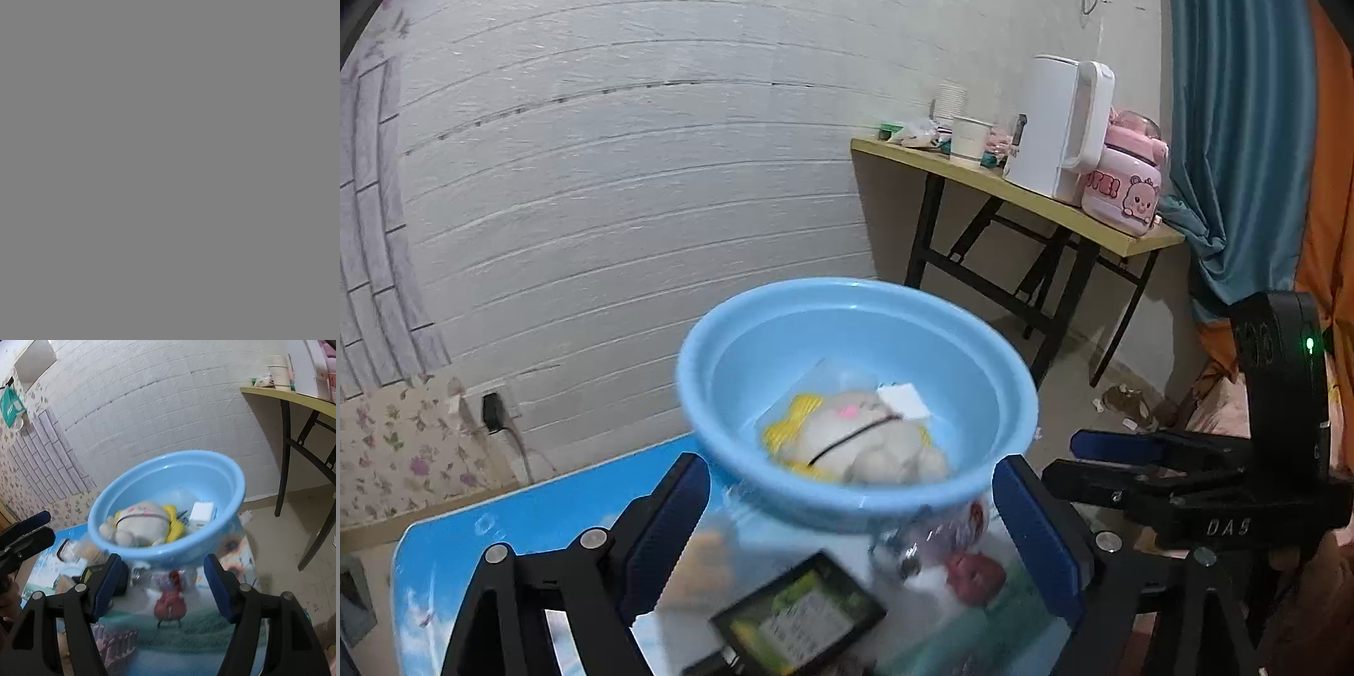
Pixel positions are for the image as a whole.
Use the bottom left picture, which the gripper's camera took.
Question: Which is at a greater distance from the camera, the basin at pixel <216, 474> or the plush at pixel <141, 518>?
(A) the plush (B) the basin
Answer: (B)

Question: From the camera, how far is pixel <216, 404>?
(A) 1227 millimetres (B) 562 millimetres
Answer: (B)

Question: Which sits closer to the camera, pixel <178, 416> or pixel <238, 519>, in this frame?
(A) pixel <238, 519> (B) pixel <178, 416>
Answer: (A)

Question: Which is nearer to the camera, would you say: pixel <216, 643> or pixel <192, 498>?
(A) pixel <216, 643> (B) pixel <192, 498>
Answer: (A)

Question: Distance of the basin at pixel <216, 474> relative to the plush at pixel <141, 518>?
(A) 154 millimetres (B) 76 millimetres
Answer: (A)

